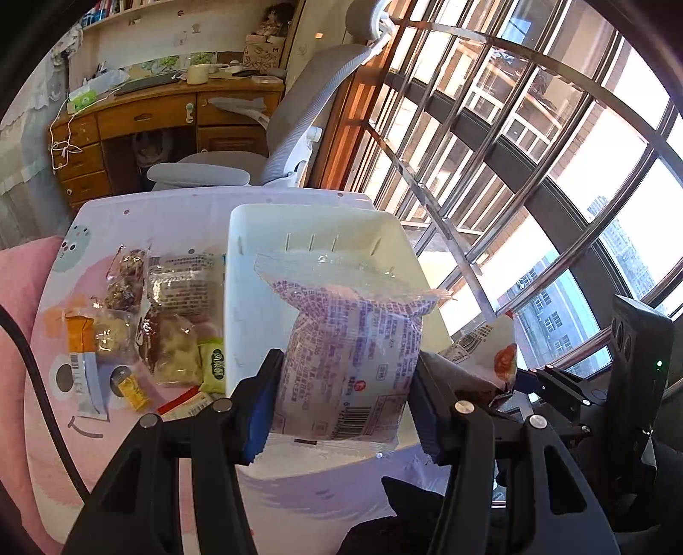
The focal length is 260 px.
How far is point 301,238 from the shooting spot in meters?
0.396

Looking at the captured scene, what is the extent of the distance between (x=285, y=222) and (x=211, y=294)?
14.7 cm

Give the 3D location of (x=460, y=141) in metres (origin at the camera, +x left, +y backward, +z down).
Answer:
(-0.242, -0.427, -0.299)

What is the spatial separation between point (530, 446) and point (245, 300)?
344mm

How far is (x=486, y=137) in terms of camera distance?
342 mm

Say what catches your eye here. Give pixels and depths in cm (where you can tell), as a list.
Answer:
- purple-printed bag (349,358): 9.0 cm
- white bin (240,299): 33.7 cm
- pink table (87,462)
- green packet (216,363): 26.9 cm
- loose snacks (167,328): 25.3 cm
- orange-topped stick pack (82,363)

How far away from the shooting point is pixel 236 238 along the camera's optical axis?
0.345m

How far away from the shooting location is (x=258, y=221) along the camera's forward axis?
1.145 ft

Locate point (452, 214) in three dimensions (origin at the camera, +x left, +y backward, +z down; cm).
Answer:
(-22.3, -47.4, -14.9)

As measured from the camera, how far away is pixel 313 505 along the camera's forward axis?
0.220 meters

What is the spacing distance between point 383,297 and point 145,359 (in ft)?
0.943

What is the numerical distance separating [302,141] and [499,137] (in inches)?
16.89

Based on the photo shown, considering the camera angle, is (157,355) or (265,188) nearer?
(157,355)

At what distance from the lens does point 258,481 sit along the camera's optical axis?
0.221 m

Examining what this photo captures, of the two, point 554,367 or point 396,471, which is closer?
point 554,367

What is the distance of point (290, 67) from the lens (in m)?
0.788

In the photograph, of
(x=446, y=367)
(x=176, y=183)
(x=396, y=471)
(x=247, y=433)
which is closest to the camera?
(x=247, y=433)

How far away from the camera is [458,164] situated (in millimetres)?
447
